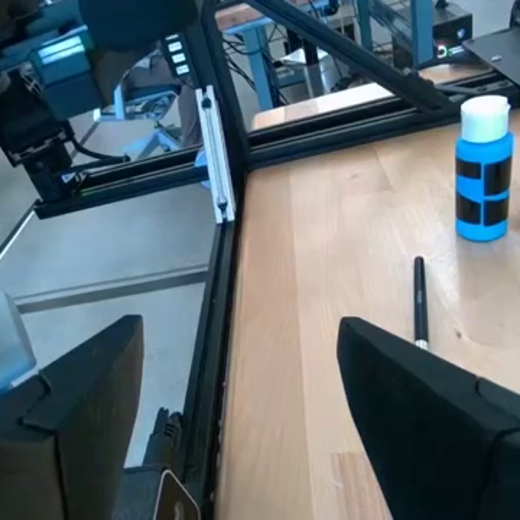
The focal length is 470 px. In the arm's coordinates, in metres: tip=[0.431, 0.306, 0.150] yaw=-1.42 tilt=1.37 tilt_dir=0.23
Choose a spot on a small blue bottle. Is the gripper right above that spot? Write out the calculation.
Small blue bottle: at (484, 143)
Going straight down, the gripper lands: below the picture
Error right in the picture ≈ 0.152 m
Error up in the picture ≈ 0.215 m
Picture right, in the arm's axes = (cos(yaw), sin(yaw)) = (cos(-1.42), sin(-1.42)) = (0.150, -0.989)
Picture up, in the arm's axes = (-sin(yaw), cos(yaw)) = (0.989, 0.150)
Move = error right * picture right + error up * picture up = 0.152 * (0.150, -0.989) + 0.215 * (0.989, 0.150) = (0.235, -0.118) m
New position = tip + move = (0.431, 0.306) + (0.235, -0.118) = (0.666, 0.188) m
Distance to move = sqrt(0.235^2 + (-0.118)^2) = 0.263 m
Lined up (within 0.02 m)? 0.263 >= 0.02, so no
